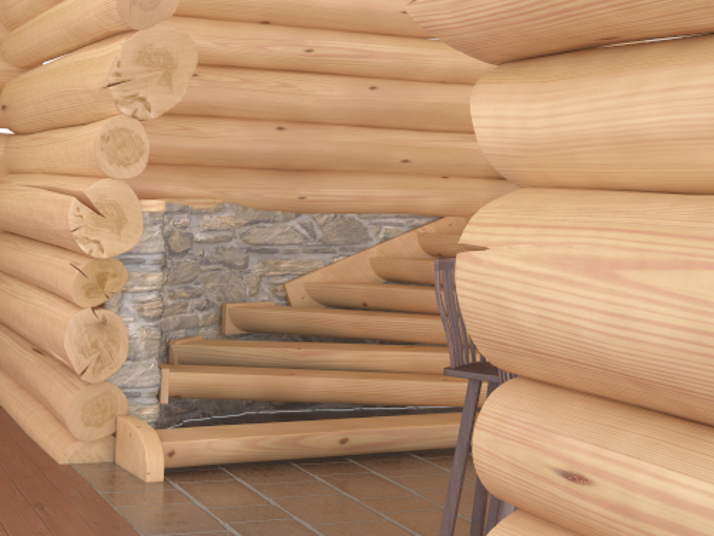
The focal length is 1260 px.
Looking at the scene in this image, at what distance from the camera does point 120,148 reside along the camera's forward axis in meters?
6.98

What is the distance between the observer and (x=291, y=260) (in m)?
9.04

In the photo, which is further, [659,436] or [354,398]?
[354,398]

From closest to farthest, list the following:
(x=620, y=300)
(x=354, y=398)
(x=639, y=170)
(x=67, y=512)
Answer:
(x=620, y=300) → (x=639, y=170) → (x=67, y=512) → (x=354, y=398)

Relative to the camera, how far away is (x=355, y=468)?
7412mm

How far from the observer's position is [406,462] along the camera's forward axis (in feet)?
25.1

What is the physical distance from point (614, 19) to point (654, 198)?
40cm

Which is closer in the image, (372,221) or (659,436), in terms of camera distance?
(659,436)

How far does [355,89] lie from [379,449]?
274 centimetres

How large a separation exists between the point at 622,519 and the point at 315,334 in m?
6.21

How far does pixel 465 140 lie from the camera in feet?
31.0

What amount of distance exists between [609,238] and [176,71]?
4625mm

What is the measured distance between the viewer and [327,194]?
9005 millimetres

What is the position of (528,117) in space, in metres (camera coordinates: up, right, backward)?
(0.35, 0.40, -3.00)

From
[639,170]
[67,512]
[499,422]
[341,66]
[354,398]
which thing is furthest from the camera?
[341,66]

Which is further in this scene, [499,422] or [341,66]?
[341,66]

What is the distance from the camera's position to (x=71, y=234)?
7.01 meters

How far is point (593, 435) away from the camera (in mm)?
2697

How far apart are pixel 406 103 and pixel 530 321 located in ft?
21.5

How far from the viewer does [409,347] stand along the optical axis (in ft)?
28.1

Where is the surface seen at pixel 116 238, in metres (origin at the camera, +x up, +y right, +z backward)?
(0.16, -1.37, -7.10)

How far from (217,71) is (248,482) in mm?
3062

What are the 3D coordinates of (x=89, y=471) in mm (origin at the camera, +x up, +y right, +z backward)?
(-1123, -1485, -7003)
